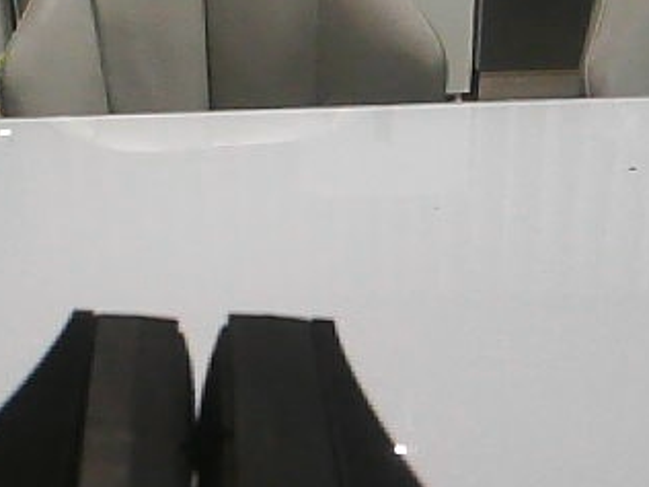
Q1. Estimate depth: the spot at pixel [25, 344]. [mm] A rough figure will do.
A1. 520 millimetres.

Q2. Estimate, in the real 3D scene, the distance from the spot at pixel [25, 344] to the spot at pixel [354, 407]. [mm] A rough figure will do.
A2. 450 millimetres.

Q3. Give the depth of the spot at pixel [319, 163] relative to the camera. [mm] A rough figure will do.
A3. 774 millimetres.

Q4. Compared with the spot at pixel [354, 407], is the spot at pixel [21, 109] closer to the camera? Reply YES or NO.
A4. NO.

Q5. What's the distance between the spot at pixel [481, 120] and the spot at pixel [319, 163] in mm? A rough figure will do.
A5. 168 millimetres.

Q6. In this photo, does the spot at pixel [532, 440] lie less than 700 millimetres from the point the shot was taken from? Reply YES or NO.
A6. YES.

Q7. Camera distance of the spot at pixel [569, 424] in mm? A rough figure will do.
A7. 468 millimetres.

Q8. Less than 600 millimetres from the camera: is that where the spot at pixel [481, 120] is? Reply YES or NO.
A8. NO.

